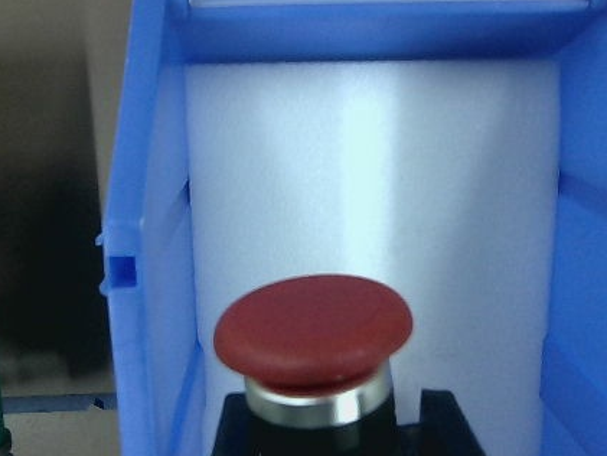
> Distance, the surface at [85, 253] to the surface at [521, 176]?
22.3 centimeters
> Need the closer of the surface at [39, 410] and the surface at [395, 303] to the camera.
The surface at [395, 303]
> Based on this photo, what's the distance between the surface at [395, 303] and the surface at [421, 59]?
18.0 centimeters
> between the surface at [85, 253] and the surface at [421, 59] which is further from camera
The surface at [85, 253]
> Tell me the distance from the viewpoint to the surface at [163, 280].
24.2 centimeters
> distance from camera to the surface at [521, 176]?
31.5 centimeters
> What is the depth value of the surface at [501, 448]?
35.5 centimeters
